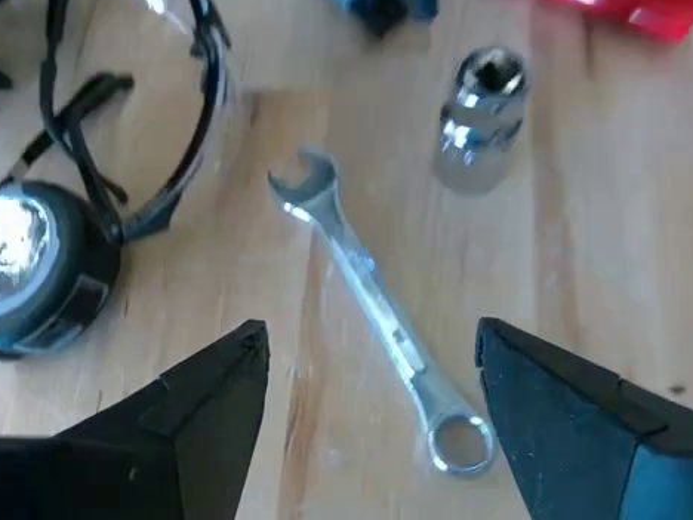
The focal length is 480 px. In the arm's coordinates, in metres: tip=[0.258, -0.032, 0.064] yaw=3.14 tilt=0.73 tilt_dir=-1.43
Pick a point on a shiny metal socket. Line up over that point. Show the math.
Shiny metal socket: at (480, 117)
Spot straight below the gripper: (389, 380)
Offset right in the picture ≈ 0.033 m
Offset up in the picture ≈ 0.071 m
Picture right, in the arm's axes = (cos(yaw), sin(yaw)) = (cos(3.14), sin(3.14)) = (-1.000, 0.002)
Picture up, in the arm's axes = (-sin(yaw), cos(yaw)) = (-0.002, -1.000)
Move = offset right × picture right + offset up × picture up = 0.033 × (-1.000, 0.002) + 0.071 × (-0.002, -1.000) = (-0.033, -0.071) m
Target = tip + move = (0.258, -0.032) + (-0.033, -0.071) = (0.225, -0.103) m
Length of the move = √((-0.033)² + (-0.071)²) = 0.078 m
Lined up to begin with (within 0.02 m)? 0.078 ≥ 0.02, so no
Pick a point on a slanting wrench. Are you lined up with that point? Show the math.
Slanting wrench: at (373, 311)
Spot straight below the gripper: (389, 380)
Offset right in the picture ≈ -0.004 m
Offset up in the picture ≈ 0.025 m
Picture right, in the arm's axes = (cos(yaw), sin(yaw)) = (cos(3.14), sin(3.14)) = (-1.000, 0.002)
Picture up, in the arm's axes = (-sin(yaw), cos(yaw)) = (-0.002, -1.000)
Move = offset right × picture right + offset up × picture up = -0.004 × (-1.000, 0.002) + 0.025 × (-0.002, -1.000) = (0.004, -0.025) m
Target = tip + move = (0.258, -0.032) + (0.004, -0.025) = (0.262, -0.057) m
Length of the move = √(0.004² + (-0.025)²) = 0.025 m
Lined up (within 0.02 m)? 0.025 ≥ 0.02, so no
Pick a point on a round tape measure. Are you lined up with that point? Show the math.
Round tape measure: at (15, 273)
Spot straight below the gripper: (389, 380)
Offset right in the picture ≈ -0.129 m
Offset up in the picture ≈ 0.035 m
Picture right, in the arm's axes = (cos(yaw), sin(yaw)) = (cos(3.14), sin(3.14)) = (-1.000, 0.002)
Picture up, in the arm's axes = (-sin(yaw), cos(yaw)) = (-0.002, -1.000)
Move = offset right × picture right + offset up × picture up = -0.129 × (-1.000, 0.002) + 0.035 × (-0.002, -1.000) = (0.129, -0.035) m
Target = tip + move = (0.258, -0.032) + (0.129, -0.035) = (0.387, -0.067) m
Length of the move = √(0.129² + (-0.035)²) = 0.134 m
Lined up (within 0.02 m)? 0.134 ≥ 0.02, so no
